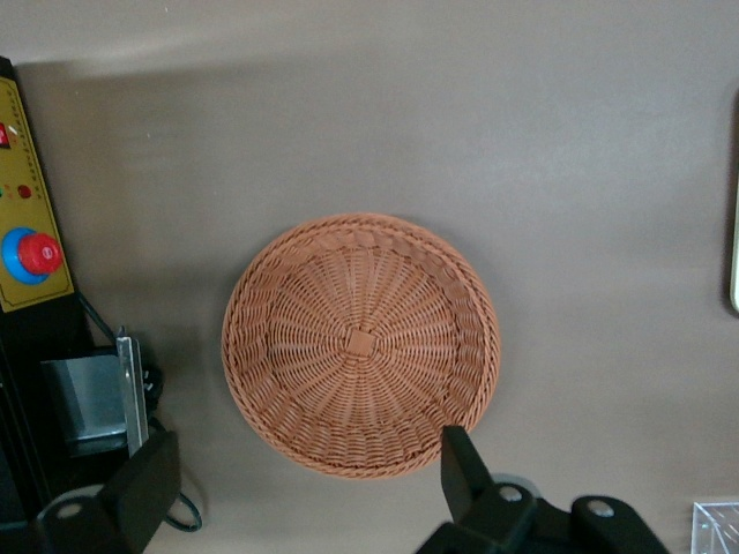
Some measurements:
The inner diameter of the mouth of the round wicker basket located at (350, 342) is 27 cm.
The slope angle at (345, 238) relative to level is 60°.
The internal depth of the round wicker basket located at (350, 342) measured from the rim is 5 cm.
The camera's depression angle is 80°.
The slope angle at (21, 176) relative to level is 89°.
